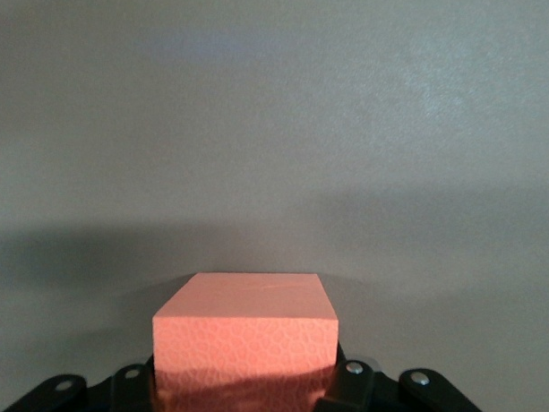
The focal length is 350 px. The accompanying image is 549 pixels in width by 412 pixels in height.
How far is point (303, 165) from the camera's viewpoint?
17.0cm

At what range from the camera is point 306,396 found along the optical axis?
4.33 inches

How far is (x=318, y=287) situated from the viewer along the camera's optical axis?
0.485ft

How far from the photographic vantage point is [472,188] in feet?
0.567

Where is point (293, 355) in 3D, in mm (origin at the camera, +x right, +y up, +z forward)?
(6, -47, 109)

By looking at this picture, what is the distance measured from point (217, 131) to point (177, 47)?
0.142 ft

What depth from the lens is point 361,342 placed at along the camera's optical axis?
179mm

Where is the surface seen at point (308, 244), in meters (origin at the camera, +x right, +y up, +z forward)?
(0.017, -0.019, 0.173)

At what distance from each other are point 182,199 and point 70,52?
0.086 m

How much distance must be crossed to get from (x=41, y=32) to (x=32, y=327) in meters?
0.144

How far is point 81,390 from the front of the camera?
104mm

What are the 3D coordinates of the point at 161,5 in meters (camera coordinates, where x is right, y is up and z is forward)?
(-0.053, 0.094, 0.161)

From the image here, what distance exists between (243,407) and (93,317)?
106 millimetres

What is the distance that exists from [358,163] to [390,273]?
2.30 inches

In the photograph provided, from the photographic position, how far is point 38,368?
17.7 centimetres

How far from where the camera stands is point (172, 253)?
17.3 centimetres

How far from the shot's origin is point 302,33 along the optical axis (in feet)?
0.538

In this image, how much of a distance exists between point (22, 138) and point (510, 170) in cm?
24.1
